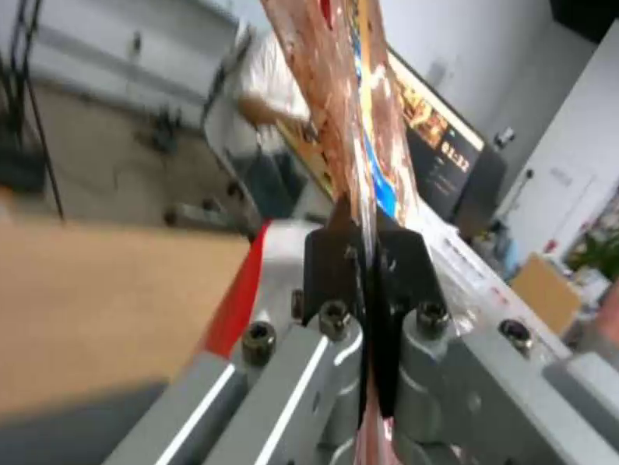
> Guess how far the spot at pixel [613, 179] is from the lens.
~4099 millimeters
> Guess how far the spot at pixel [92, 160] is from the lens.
~2231 millimeters
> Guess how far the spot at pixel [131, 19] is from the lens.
~2600 millimeters
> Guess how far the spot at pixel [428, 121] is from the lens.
~1419 millimeters
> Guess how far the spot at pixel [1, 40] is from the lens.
~2254 millimeters
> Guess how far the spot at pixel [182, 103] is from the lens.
~3072 millimeters
